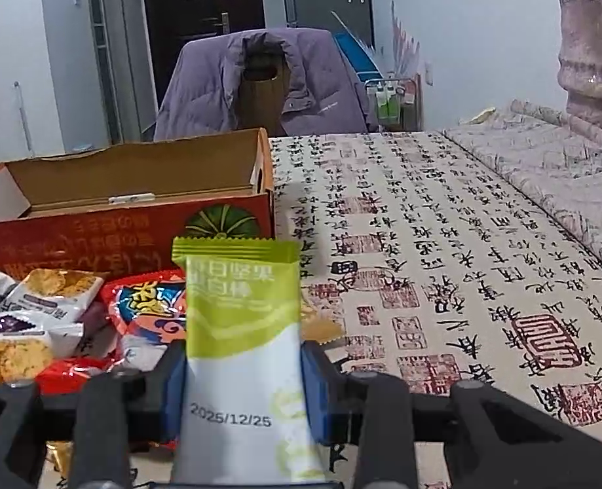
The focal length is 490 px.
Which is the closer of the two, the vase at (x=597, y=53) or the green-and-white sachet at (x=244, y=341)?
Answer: The green-and-white sachet
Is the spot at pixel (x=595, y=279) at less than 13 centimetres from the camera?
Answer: No
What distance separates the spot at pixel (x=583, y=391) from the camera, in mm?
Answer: ~232 millimetres
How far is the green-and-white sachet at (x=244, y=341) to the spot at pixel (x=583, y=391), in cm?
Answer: ~21 centimetres
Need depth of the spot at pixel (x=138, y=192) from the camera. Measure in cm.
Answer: ~55 centimetres
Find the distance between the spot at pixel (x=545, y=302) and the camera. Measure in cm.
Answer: ~32 centimetres
